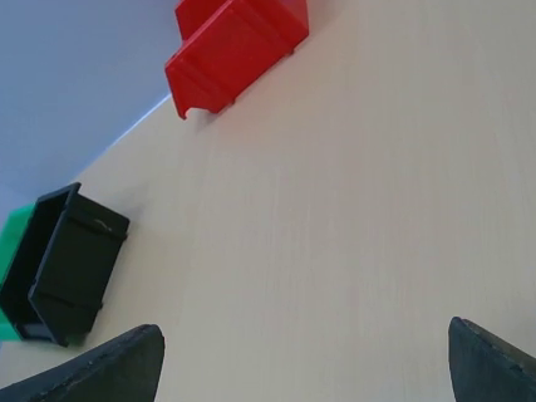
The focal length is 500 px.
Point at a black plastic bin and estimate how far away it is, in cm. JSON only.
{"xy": [60, 269], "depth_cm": 54.3}
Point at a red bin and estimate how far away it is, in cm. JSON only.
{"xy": [241, 18], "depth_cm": 46.4}
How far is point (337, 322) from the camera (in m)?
0.321
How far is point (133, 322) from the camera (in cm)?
50.9
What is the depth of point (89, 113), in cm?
75.0
